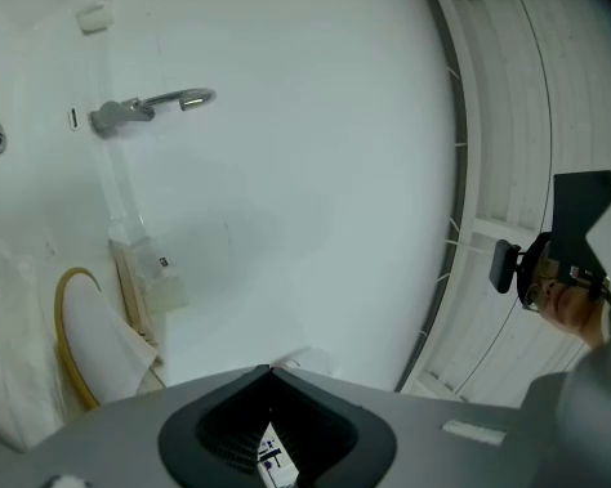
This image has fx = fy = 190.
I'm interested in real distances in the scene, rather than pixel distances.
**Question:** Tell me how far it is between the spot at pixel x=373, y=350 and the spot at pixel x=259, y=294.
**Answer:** 44.3 in

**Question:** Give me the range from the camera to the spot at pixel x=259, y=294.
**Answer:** 25.3 in

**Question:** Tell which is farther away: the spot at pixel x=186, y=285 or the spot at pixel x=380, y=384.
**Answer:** The spot at pixel x=380, y=384

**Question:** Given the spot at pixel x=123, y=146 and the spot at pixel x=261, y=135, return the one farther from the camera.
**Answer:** The spot at pixel x=261, y=135

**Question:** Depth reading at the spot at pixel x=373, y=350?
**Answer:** 51.2 in

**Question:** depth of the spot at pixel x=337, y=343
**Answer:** 39.2 in

